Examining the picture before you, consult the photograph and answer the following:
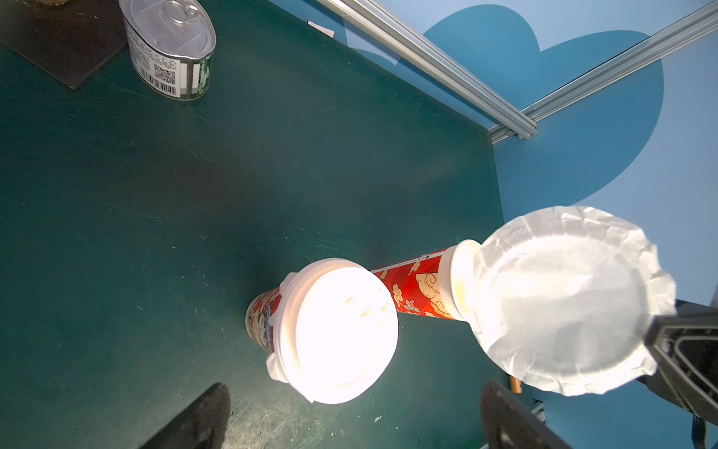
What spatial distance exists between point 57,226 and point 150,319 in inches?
4.16

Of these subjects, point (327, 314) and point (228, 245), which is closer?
point (327, 314)

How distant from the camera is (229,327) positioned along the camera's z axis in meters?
0.280

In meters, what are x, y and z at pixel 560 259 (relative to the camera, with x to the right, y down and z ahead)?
(0.131, 0.010, 0.159)

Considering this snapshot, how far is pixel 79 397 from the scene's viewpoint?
0.687 ft

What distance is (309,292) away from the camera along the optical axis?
0.512ft

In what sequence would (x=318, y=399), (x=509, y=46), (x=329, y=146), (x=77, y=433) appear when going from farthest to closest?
(x=509, y=46)
(x=329, y=146)
(x=77, y=433)
(x=318, y=399)

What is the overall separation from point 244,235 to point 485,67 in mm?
589

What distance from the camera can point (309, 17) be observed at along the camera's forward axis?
0.409 metres

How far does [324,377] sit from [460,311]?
155 millimetres

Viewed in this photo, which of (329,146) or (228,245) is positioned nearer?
(228,245)

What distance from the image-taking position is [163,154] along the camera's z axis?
0.880 feet

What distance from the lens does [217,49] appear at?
0.316 metres

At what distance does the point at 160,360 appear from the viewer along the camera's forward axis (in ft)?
0.796

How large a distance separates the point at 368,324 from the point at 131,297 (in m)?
0.230

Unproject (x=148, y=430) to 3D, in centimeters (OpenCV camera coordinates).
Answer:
(-19.0, 16.2, 23.0)

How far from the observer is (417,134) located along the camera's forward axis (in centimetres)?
52.3
